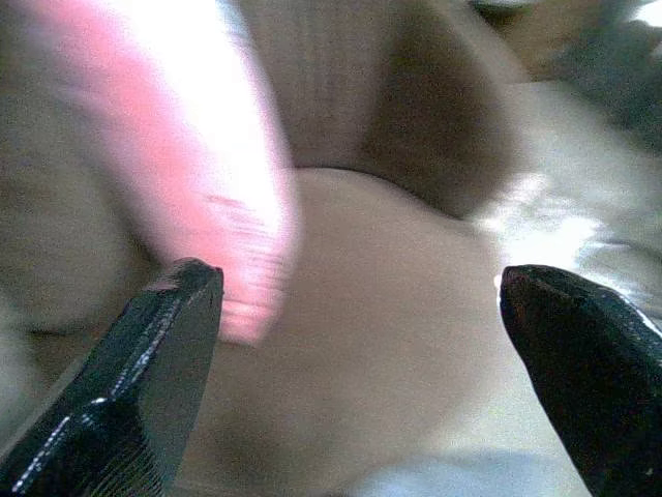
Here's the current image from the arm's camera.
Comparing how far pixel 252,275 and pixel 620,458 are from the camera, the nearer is pixel 620,458.
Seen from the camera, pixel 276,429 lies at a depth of 447 mm.
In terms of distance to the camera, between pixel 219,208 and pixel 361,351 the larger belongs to pixel 361,351.
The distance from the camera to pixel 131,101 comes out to 347 mm.
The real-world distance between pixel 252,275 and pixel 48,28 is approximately 287 mm.
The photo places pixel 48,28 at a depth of 295 mm.
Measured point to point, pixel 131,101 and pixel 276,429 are 348 mm apart.
